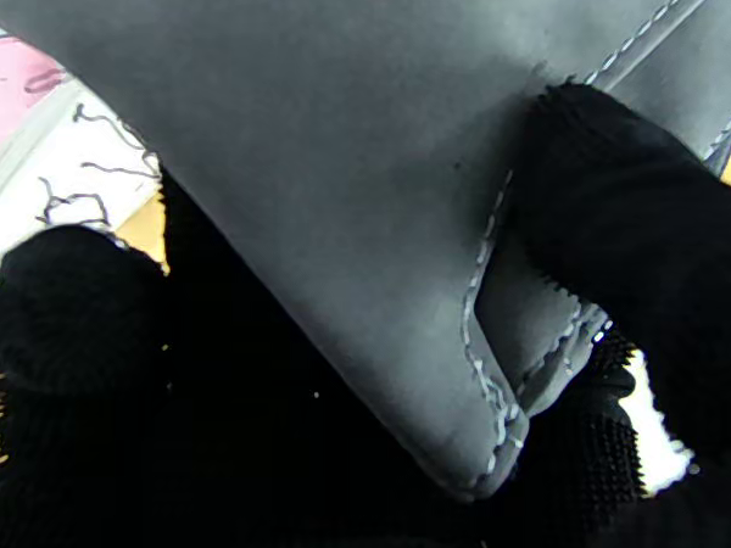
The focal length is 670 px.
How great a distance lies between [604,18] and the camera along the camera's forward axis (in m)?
0.12

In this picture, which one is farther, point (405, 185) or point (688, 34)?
point (688, 34)

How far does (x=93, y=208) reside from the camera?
434 millimetres

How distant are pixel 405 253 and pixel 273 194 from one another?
0.02 metres

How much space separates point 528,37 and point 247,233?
59 mm

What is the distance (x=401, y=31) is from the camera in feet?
0.35

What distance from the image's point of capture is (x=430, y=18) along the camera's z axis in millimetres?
107

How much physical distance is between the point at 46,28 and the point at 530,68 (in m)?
0.08

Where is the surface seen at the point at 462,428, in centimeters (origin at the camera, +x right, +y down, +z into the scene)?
(1.4, 2.2, 10.0)

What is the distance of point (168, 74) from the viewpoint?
0.325 feet

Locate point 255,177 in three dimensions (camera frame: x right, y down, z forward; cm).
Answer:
(-1.6, -1.5, 9.9)

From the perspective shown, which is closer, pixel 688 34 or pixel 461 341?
pixel 461 341

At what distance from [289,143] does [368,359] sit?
0.113 feet

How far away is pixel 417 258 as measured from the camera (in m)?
0.10

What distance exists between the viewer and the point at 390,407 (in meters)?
0.10

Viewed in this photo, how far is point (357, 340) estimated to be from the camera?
3.89 inches

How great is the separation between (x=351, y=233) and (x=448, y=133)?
23 mm

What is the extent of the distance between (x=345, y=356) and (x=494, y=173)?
0.04 meters

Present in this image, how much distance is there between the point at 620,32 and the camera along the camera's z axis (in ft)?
0.39

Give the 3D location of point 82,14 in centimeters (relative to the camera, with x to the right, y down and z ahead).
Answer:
(-4.3, -4.0, 10.0)
